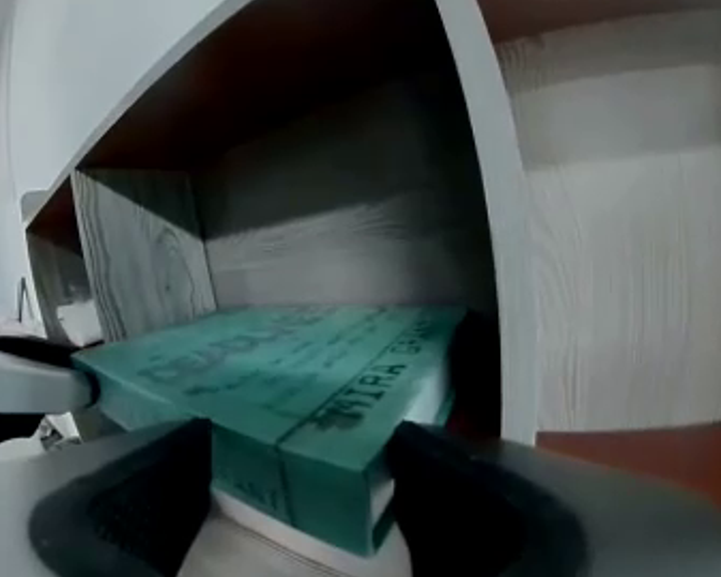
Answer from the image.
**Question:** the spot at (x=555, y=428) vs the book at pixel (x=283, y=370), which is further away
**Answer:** the spot at (x=555, y=428)

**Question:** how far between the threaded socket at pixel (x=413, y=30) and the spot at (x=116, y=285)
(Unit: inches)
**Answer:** The camera can't see the threaded socket from here.

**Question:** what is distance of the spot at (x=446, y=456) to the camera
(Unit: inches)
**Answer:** 2.8 in

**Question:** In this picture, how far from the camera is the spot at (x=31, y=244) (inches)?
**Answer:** 13.6 in

